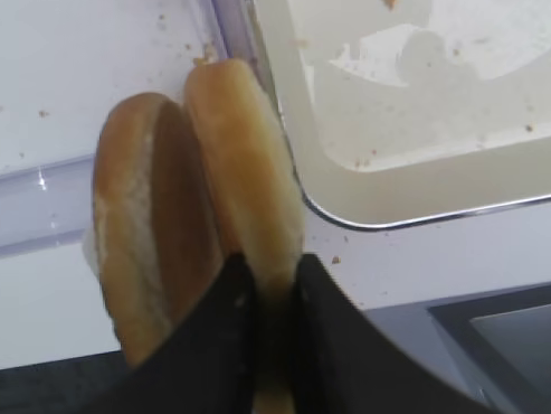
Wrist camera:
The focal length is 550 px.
**Question:** If I'm looking through this camera, how far away is the point at (41, 25) (centimeters)? Answer in JSON.
**Answer:** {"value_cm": 18.2}

**Question:** how far away is the point at (37, 36) from the camera in this shot
[centimeters] Answer in JSON.
**Answer:** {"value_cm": 18.5}

**Question:** Along the viewing direction, how far away is the point at (416, 6) (centimeters)? Answer in JSON.
**Answer:** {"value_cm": 17.3}

